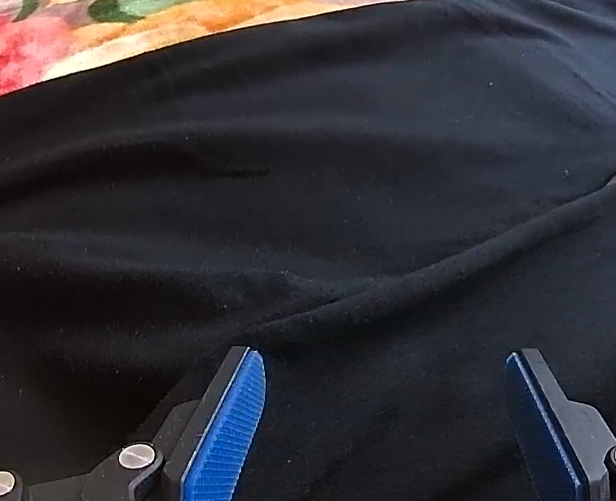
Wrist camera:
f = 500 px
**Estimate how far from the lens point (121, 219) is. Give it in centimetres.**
around 24.2 centimetres

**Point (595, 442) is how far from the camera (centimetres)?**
around 7.3 centimetres

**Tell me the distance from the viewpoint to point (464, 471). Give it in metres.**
around 0.170 metres

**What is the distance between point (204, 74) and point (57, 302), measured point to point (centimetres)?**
around 17.0 centimetres

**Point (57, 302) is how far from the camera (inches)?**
around 8.5 inches

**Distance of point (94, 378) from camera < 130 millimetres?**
no

